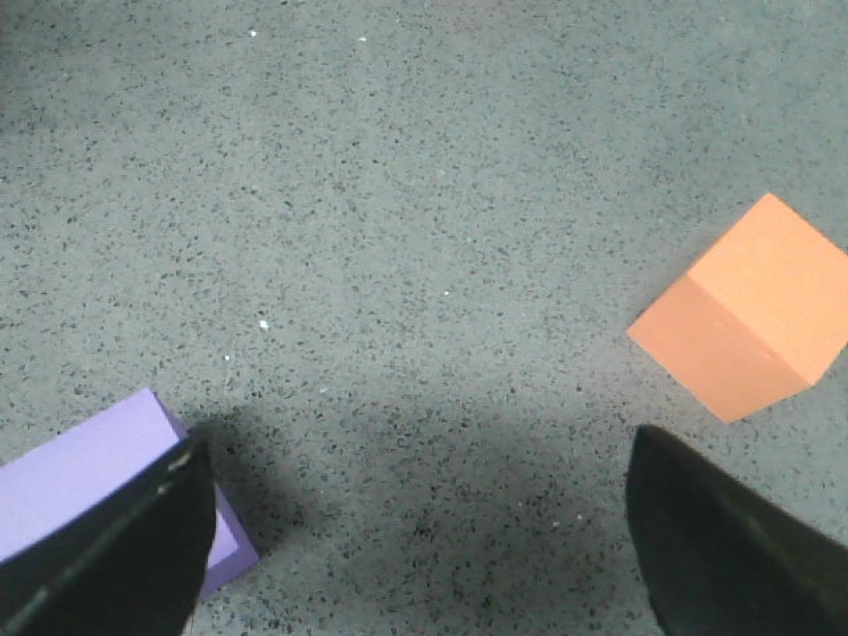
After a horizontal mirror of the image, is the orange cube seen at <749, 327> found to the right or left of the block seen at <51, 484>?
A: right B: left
B
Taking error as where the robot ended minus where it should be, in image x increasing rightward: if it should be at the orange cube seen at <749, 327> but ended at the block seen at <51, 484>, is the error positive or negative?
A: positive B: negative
B
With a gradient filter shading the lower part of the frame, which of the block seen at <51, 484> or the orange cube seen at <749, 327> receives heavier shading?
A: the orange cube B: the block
B
